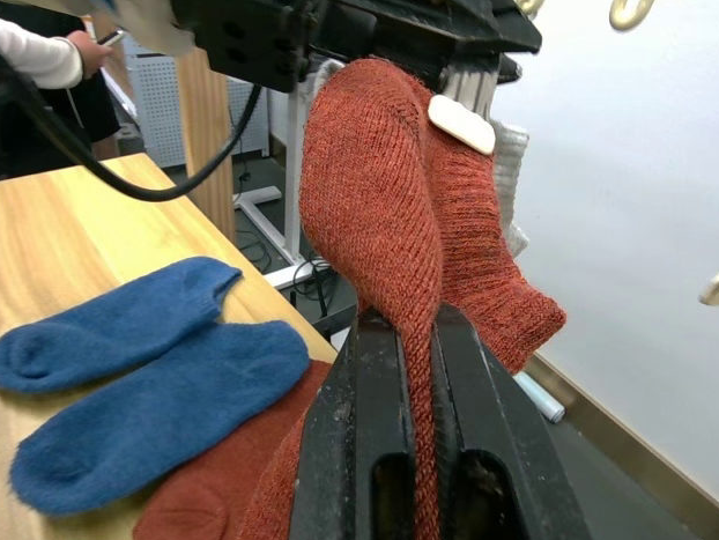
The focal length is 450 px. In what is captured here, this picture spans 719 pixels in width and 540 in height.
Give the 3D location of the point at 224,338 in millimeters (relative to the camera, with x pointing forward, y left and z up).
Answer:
(337, 100, -50)

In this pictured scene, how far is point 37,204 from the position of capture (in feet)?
1.574

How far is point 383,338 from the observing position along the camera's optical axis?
0.243ft

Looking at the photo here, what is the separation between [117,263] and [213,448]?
23.4 centimetres

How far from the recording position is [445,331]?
7.6 centimetres

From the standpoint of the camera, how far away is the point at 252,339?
335 millimetres

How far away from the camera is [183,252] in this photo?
0.433 m

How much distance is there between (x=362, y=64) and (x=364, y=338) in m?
0.090

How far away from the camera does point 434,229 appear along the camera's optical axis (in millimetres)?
95

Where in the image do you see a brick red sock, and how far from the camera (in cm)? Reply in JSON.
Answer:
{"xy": [387, 222], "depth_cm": 9.2}

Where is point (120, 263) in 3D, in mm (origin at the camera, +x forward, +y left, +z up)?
(416, 219, 6)

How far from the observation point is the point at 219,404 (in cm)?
28.9

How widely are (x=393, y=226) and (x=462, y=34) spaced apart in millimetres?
89

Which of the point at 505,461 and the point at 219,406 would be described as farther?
the point at 219,406

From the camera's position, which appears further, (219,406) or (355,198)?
(219,406)

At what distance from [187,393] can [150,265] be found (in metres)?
0.169

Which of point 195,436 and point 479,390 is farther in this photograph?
point 195,436

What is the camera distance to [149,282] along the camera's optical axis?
383 millimetres
